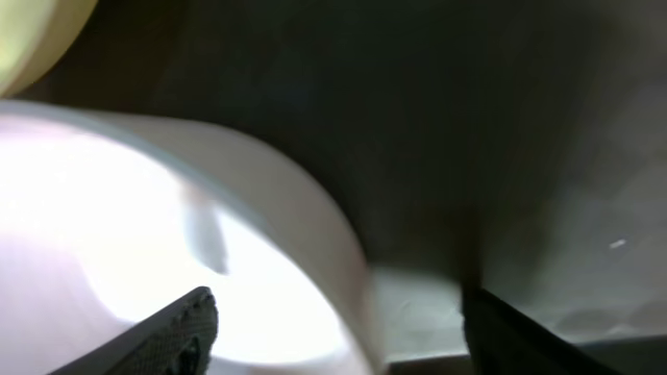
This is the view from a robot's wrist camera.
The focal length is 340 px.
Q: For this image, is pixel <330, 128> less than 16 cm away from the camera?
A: yes
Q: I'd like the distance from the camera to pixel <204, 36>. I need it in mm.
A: 84 mm from the camera.
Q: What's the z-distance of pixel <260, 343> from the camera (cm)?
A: Roughly 11.0 cm from the viewpoint.
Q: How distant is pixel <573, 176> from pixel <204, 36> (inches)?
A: Looks like 3.7 in.
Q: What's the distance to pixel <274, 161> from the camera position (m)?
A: Around 0.089 m.
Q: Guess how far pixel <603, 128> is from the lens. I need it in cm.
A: About 7.3 cm.
